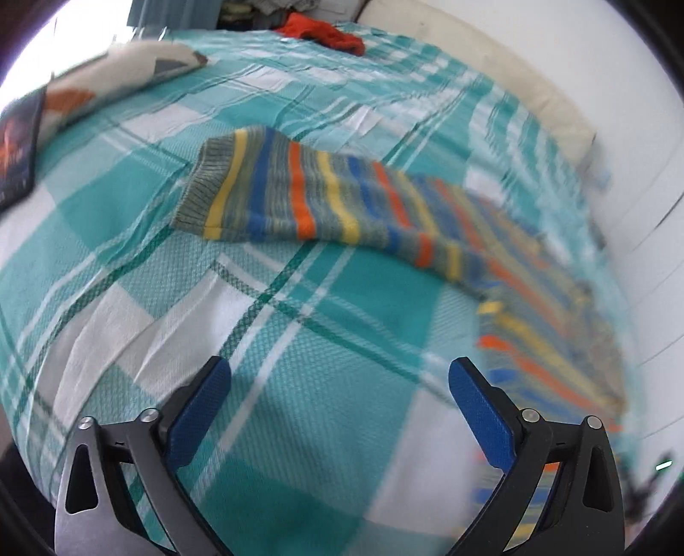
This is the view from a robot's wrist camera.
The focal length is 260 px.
I need to know which of the spot at pixel (341, 236) and the spot at pixel (485, 88) is farther from the camera.
A: the spot at pixel (341, 236)
B: the spot at pixel (485, 88)
Answer: B
How much greater is the camera distance to the spot at pixel (314, 141) than to the spot at pixel (271, 235)?
A: 2.8 in
B: 4.7 in
C: 1.0 in
D: 1.7 in
Answer: A
Quick one: depth of the spot at pixel (427, 475)?
A: 2.4 in
B: 3.9 in
Answer: B
I'm trying to tell which is farther from the camera, the spot at pixel (478, 81) or the spot at pixel (496, 300).
A: the spot at pixel (478, 81)
B: the spot at pixel (496, 300)
Answer: A
